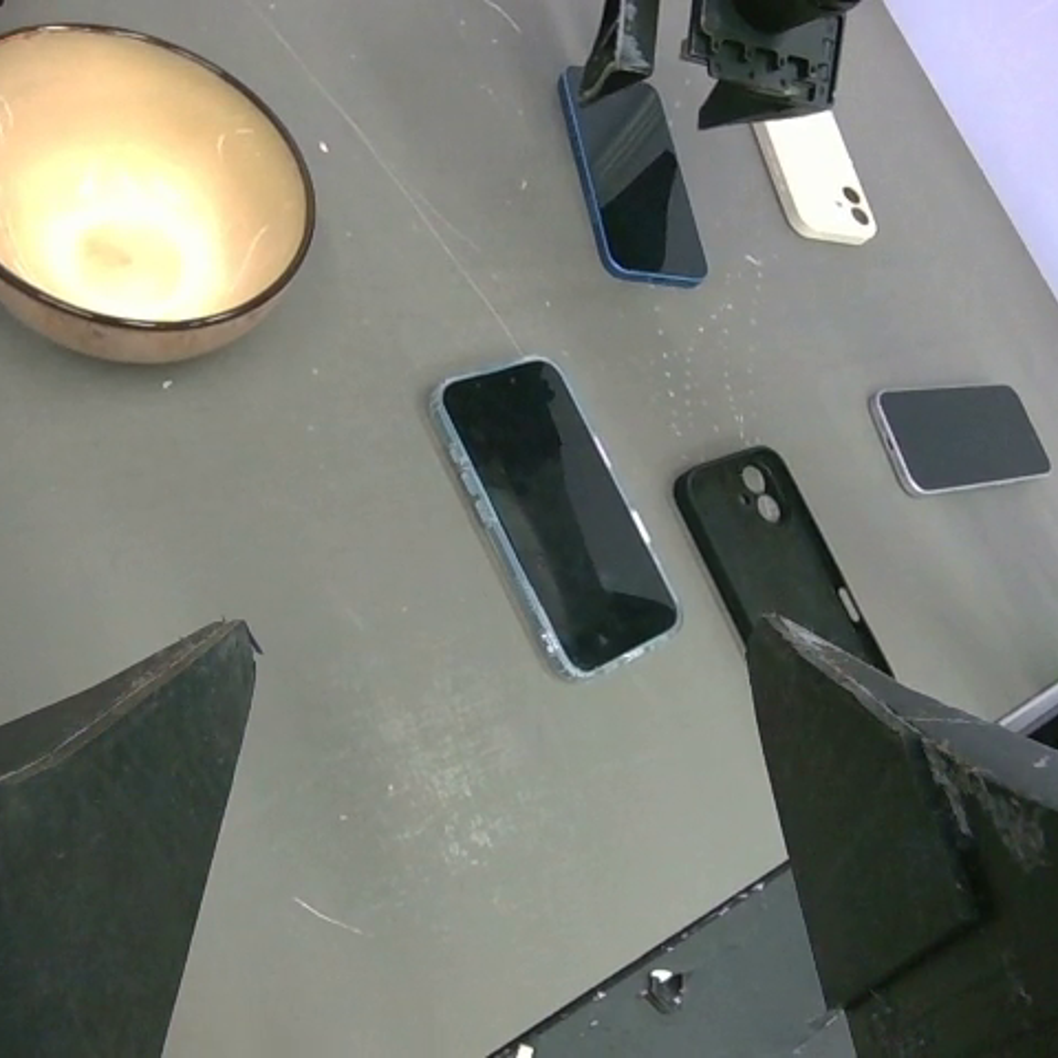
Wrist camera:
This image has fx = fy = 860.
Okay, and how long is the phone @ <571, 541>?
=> My estimate is 14.9 centimeters.
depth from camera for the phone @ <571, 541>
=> 39.5 centimeters, roughly.
